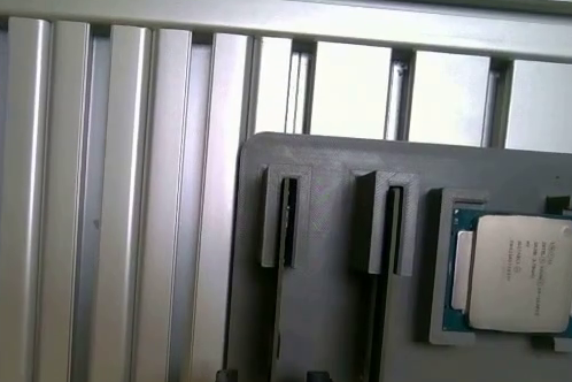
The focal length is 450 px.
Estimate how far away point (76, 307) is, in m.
0.185
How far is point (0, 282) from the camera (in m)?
0.182
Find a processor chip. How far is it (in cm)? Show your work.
Location: (519, 272)
Edges: (518, 332), (529, 216)
Size in pixels = √((529 - 518)² + (332 - 216)²) = 117 px
Physical size ≈ 4.2 cm
Distance = focal length · physical size / size in pixels = 450 · 4.2 / 117 = 16.2 cm
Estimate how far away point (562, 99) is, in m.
0.179
